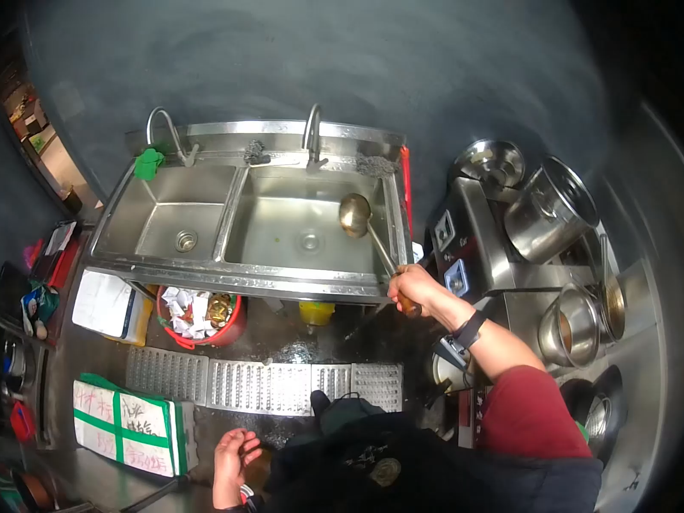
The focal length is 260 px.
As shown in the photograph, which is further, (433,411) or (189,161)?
(433,411)

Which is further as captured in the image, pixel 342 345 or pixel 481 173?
pixel 342 345

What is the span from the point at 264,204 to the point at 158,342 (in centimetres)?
107.6

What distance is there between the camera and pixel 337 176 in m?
1.019

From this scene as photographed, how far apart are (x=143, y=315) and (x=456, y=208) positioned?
176.5 centimetres

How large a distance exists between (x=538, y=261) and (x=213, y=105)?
1376 millimetres

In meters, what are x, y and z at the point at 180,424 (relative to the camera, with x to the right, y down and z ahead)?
(-0.757, 0.811, 0.886)

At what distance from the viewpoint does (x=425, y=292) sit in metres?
0.411

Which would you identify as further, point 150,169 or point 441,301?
point 150,169

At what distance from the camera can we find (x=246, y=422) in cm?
113.7

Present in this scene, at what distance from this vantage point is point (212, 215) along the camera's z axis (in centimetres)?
108.6

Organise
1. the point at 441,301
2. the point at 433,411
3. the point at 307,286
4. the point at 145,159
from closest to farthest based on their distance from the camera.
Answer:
the point at 441,301, the point at 307,286, the point at 145,159, the point at 433,411

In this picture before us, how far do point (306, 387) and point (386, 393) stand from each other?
0.454m

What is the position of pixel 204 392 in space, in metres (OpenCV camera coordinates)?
(-0.750, 0.758, 1.168)

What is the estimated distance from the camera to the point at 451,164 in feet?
3.420

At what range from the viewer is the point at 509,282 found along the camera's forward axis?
799 mm

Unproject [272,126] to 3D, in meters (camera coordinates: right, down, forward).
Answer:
(-0.248, -0.475, 0.851)

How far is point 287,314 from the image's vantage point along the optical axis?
4.955 feet

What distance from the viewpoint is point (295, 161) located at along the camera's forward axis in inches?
38.73

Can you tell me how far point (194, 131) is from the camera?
841mm

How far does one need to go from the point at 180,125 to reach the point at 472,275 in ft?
4.282

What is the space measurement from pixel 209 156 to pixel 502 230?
1215mm

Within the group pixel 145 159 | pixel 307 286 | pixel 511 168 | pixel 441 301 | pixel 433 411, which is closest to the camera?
pixel 441 301
